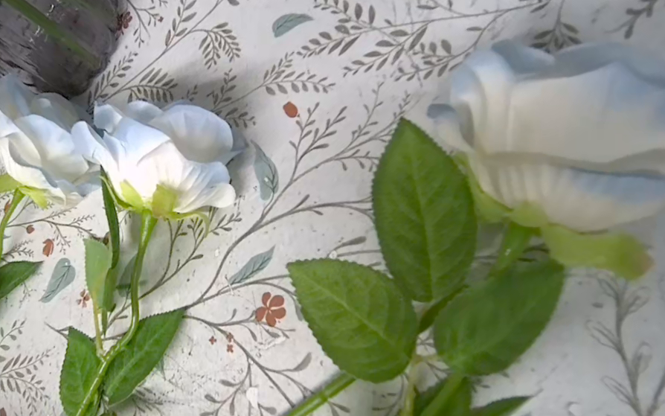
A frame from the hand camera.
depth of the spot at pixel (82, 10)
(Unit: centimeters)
28.8 cm

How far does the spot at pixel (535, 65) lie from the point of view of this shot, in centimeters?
17.9 cm

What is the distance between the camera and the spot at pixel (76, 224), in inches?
11.6 in

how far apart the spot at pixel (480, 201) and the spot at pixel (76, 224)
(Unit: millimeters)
237 mm

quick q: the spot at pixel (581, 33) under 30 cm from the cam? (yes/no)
yes

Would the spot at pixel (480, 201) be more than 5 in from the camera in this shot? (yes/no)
yes

